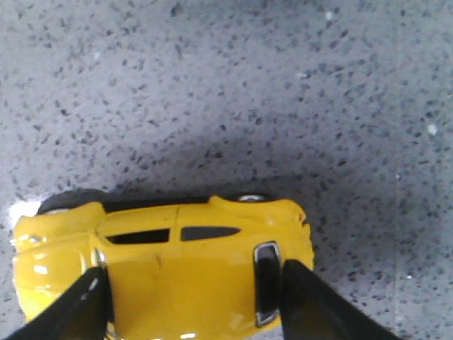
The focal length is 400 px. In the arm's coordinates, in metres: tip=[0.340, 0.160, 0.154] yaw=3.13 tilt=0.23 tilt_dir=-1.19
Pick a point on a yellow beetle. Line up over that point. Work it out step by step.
Yellow beetle: pixel (192, 269)
Going straight down, the gripper lands at: (201, 294)
Offset right in the picture ≈ -0.002 m
Offset up in the picture ≈ 0.009 m
Picture right, in the arm's axes = (cos(yaw), sin(yaw)) = (cos(3.13), sin(3.13)) = (-1.000, 0.012)
Picture up, in the arm's axes = (-sin(yaw), cos(yaw)) = (-0.012, -1.000)
Move = offset right × picture right + offset up × picture up = -0.002 × (-1.000, 0.012) + 0.009 × (-0.012, -1.000) = (0.002, -0.009) m
Target = tip + move = (0.340, 0.160) + (0.002, -0.009) = (0.342, 0.151) m
Length of the move = √(0.002² + (-0.009)²) = 0.009 m
Lined up before the move (within 0.02 m)? 0.009 < 0.02, so yes
